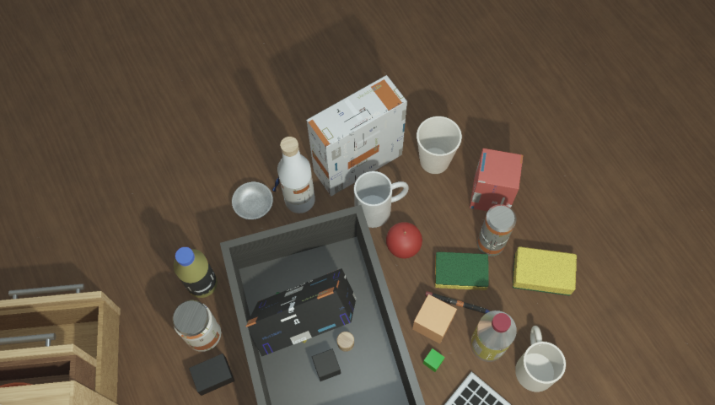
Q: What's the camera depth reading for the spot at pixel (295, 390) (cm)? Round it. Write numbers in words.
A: One hundred thirty-eight centimetres
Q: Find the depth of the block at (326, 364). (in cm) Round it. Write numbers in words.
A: One hundred thirty-five centimetres
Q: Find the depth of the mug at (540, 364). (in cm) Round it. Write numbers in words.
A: One hundred thirty-nine centimetres
